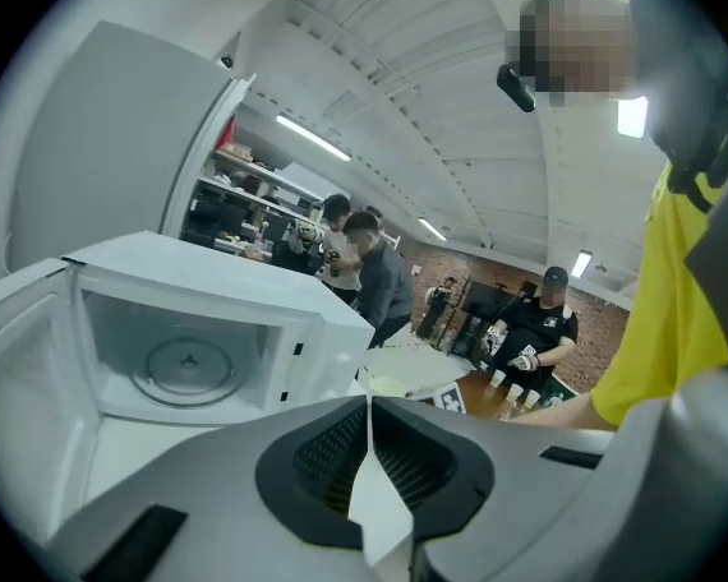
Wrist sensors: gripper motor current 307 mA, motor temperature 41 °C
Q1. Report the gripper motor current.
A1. The gripper motor current is 307 mA.

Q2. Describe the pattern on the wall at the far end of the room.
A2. The far wall has a reddish-brown brick pattern.

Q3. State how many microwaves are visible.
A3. One microwave

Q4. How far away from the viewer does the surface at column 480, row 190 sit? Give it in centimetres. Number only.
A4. 249.5

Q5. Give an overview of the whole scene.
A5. A gripper is in the foreground of a busy indoor room, next to a white microwave with its door open. Several people stand around, including one in a yellow top close by on the right and one in a black shirt and cap behind a table with cups. Shelves of items line the left side, and long lights hang from a white ceiling.

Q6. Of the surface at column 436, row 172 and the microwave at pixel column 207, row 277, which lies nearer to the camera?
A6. microwave at pixel column 207, row 277

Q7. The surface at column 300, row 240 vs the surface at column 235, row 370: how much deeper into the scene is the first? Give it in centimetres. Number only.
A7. 125.1

